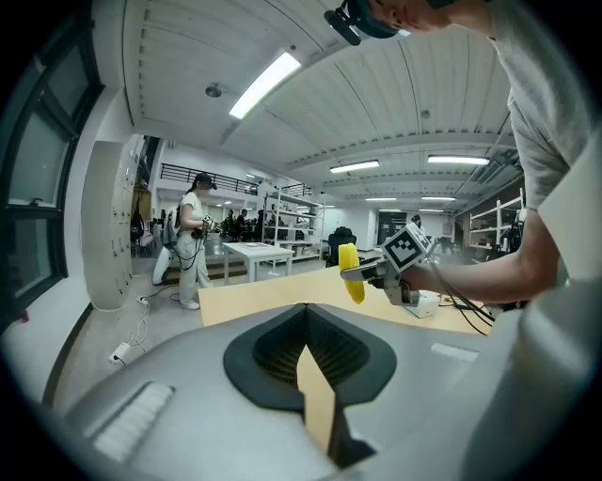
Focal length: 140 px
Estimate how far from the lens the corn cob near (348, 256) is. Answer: 0.33 m
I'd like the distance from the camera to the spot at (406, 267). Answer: 0.22 m
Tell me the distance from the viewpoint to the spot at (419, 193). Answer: 4.19 m
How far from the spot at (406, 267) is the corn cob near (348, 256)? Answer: 0.14 m
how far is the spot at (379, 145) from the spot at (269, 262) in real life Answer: 3.64 m
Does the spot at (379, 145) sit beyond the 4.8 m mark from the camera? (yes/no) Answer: No
